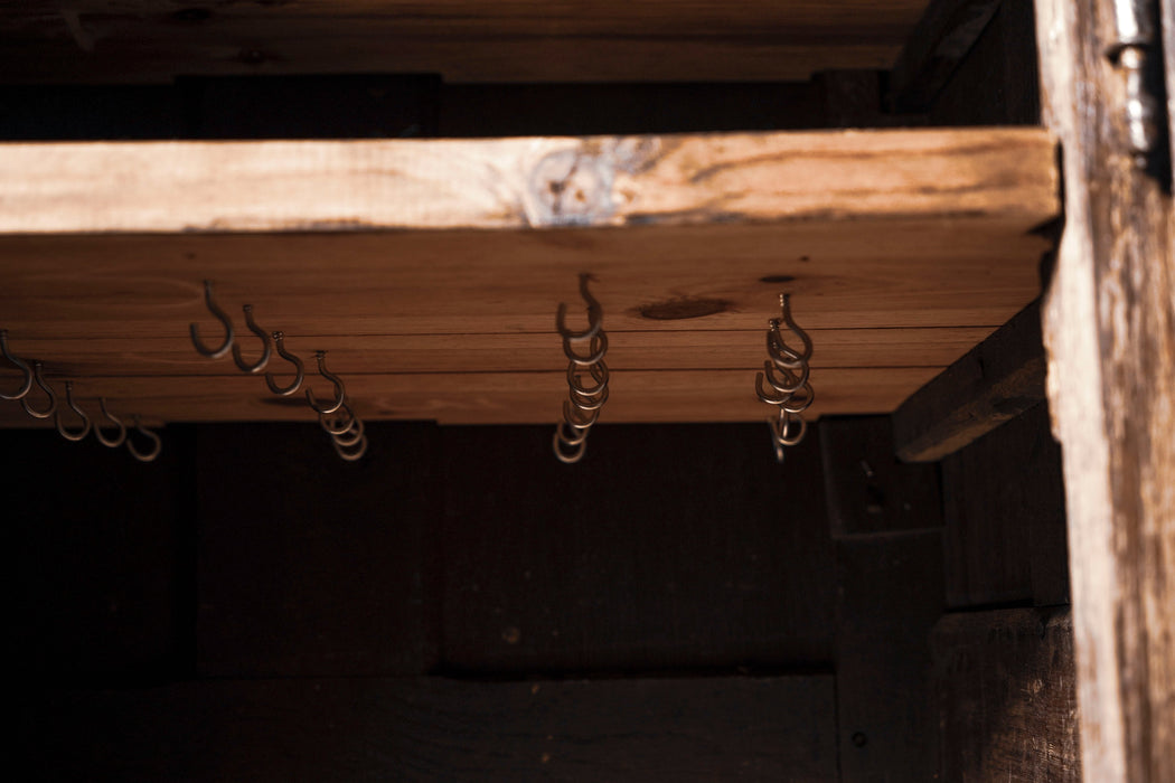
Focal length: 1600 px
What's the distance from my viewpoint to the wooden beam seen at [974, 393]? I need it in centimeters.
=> 86.4
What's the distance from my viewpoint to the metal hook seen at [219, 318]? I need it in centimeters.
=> 72.3
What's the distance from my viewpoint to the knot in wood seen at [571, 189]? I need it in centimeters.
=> 66.1
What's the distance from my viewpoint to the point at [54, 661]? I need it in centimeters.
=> 105.7
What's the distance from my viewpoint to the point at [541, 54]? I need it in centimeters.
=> 100.1
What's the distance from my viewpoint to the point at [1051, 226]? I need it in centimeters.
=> 67.3
